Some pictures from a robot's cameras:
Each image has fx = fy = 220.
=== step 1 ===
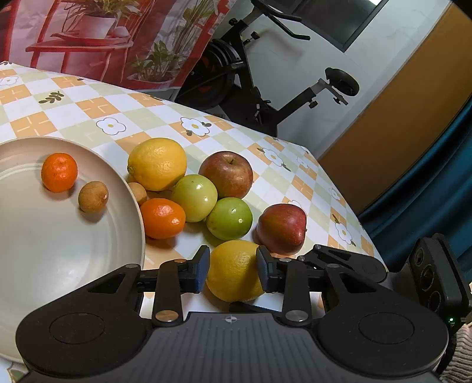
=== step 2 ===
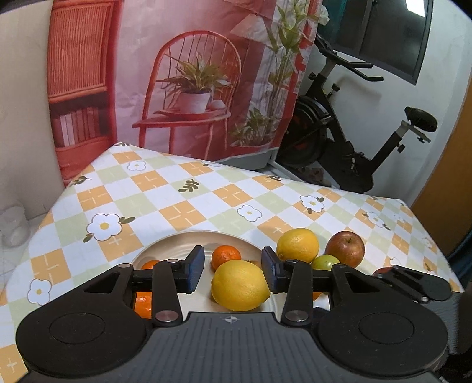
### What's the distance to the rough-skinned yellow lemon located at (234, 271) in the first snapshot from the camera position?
162 mm.

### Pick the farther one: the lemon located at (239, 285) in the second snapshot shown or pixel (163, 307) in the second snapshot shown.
The lemon located at (239, 285) in the second snapshot shown.

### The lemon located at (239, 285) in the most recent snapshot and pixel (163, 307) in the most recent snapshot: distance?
147 mm.

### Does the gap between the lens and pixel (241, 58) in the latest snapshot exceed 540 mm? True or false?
True.

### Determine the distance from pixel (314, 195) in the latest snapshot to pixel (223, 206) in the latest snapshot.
219 mm.

